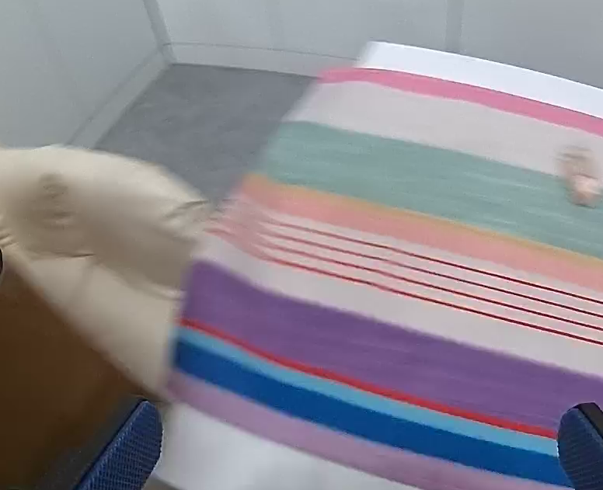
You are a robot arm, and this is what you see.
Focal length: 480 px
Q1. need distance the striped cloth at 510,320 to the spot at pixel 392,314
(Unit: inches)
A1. 3.7 inches

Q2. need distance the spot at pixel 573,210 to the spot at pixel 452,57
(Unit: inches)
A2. 10.3 inches

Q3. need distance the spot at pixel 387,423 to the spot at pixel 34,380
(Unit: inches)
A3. 9.1 inches

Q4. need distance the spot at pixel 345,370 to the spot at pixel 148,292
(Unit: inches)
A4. 8.8 inches

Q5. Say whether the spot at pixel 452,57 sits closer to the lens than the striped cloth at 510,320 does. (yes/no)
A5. No

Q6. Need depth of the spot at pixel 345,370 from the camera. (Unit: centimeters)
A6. 33.7 centimeters

